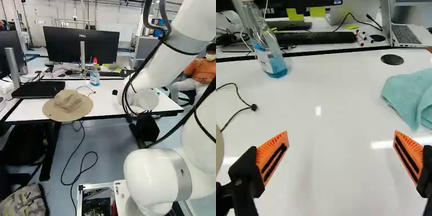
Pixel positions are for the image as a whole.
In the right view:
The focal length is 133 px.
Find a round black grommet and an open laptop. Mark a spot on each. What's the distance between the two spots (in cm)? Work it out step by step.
Round black grommet: pixel (393, 59), depth ~ 53.8 cm
Open laptop: pixel (406, 34), depth ~ 68.8 cm
Offset across the image ~ 22.7 cm
Depth offset = 68.8 - 53.8 = 15.0 cm
Straight-line distance = sqrt(offset across the image**2 + depth offset**2) = sqrt(22.7**2 + 15.0**2) = 27.2 cm
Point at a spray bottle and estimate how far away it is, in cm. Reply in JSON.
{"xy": [270, 54], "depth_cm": 40.1}
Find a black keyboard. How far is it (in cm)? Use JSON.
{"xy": [316, 38], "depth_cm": 63.4}
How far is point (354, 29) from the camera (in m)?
0.794
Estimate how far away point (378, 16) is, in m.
0.884
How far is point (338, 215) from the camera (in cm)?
19.5
